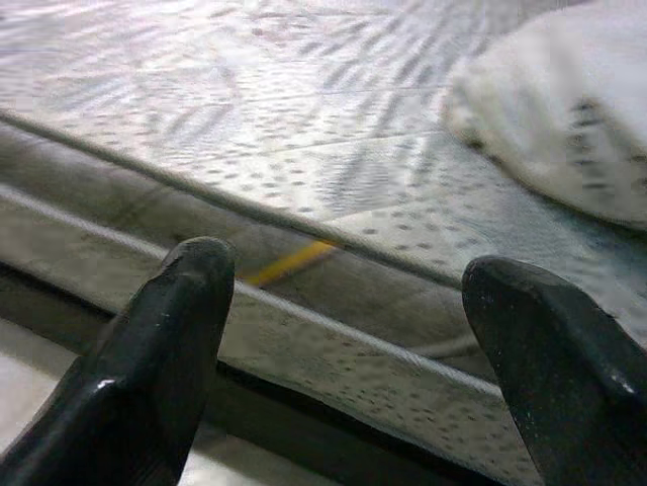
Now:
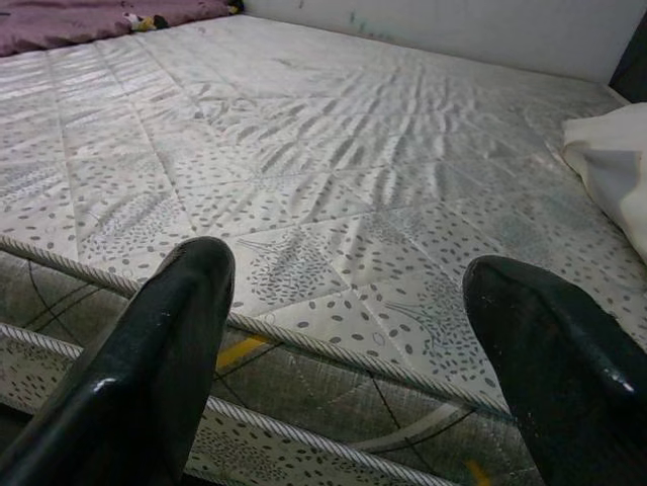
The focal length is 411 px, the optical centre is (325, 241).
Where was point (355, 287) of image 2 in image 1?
[421, 200]
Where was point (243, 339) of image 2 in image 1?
[311, 242]
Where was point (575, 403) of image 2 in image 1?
on the gripper
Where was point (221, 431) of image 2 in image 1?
[284, 333]
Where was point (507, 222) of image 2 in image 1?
hidden
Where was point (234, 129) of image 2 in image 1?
[294, 45]
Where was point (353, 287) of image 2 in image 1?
[419, 199]
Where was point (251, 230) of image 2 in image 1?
[316, 142]
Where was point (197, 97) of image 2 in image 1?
[255, 13]
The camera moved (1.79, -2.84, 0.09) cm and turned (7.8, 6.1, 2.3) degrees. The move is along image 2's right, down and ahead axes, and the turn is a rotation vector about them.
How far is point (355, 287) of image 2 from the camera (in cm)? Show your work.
Same point in image 1: (421, 200)
Lens distortion: small
Corrected for the turn = (421, 200) rotated by (-7.8, -6.1, -2.3) degrees = (375, 254)
Parallax in y = 254 - 287 = -33 px
Pixels from centre = 254 - 241 = 13 px
Depth = (focal length * move down - pixels from centre * move ahead) / parallax = (411 * (-2.84) - 13 * 0.09) / (-33) = (-1167.24 - 1.17) / (-33) = -1168.41 / (-33) = 35.4 cm
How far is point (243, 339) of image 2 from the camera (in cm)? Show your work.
Same point in image 1: (311, 242)
Lens distortion: small
Corrected for the turn = (311, 242) rotated by (-7.8, -6.1, -2.3) degrees = (268, 300)
Parallax in y = 300 - 339 = -39 px
Pixels from centre = 300 - 241 = 59 px
Depth = (focal length * move down - pixels from centre * move ahead) / parallax = (411 * (-2.84) - 59 * 0.09) / (-39) = (-1167.24 - 5.31) / (-39) = -1172.55 / (-39) = 30.1 cm
